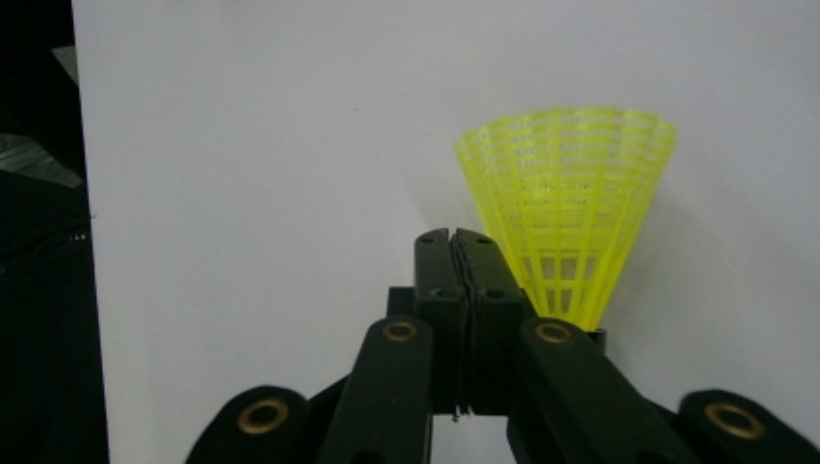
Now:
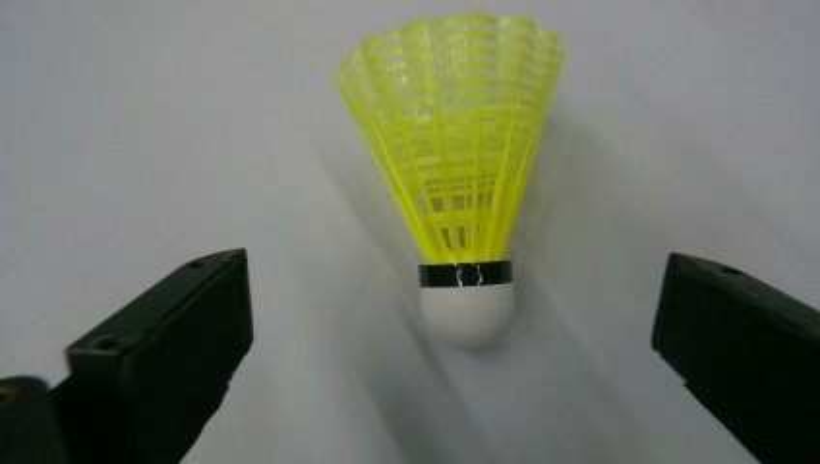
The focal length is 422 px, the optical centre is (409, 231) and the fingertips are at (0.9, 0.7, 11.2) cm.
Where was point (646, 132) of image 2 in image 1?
[743, 214]
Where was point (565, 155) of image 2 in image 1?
[660, 229]
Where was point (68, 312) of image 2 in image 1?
[180, 320]
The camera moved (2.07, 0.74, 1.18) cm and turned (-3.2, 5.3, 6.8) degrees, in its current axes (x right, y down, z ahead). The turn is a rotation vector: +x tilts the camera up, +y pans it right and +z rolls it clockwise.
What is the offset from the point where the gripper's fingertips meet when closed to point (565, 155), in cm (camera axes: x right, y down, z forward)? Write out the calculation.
In image 1: (660, 229)
Lens distortion: small
Corrected for the turn = (660, 229) rotated by (3.2, -5.3, -6.8) degrees = (607, 180)
Shift in x = 607 − 565 = 42 px
Pixels from centre = 607 − 409 = 198 px
Depth = (focal length × move right − pixels from centre × move ahead) / shift = (422 × 2.07 − 198 × 1.18) / 42 = (873.54 − 233.64) / 42 = 639.9 / 42 = 15.2 cm
Right of the camera = (x − centre x) × depth / focal length = (565 − 409) × 15.2 / 422 = 5.6 cm
Down from the camera = (y − centre y) × depth / focal length = (155 − 231) × 15.2 / 422 = -2.7 cm
Offset = (right, down, depth) − fingertips = (5.6, -2.7, 15.2) − (0.9, 0.7, 11.2) = (4.7, -3.4, 4.0) cm
Would closing now pinch that exact spot? no
